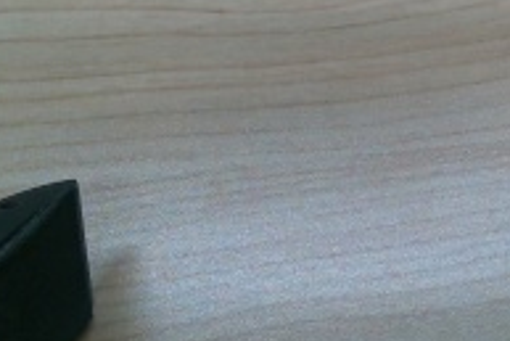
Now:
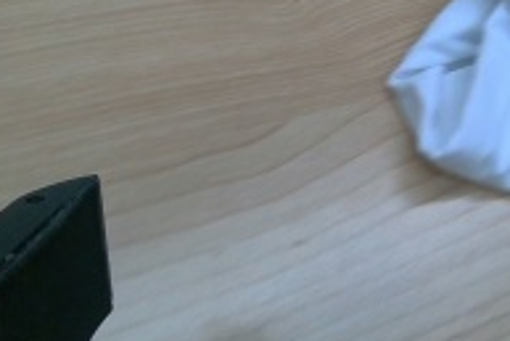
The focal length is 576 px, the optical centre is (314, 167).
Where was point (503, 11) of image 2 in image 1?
out of view
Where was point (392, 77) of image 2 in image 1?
out of view
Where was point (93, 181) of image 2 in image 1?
on the gripper
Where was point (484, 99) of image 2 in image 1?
out of view
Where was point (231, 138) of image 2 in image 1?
out of view
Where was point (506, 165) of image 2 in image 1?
out of view
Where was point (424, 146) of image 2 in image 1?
out of view
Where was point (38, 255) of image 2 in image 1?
on the gripper
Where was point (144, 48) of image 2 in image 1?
out of view
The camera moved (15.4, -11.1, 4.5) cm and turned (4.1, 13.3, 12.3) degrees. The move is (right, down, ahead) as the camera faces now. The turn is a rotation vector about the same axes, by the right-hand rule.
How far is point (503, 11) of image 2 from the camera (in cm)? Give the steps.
In image 1: out of view, so can't triangulate
Depth by eye: about 17.3 cm
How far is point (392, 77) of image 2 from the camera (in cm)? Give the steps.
In image 1: out of view, so can't triangulate
Depth by eye: about 17.4 cm
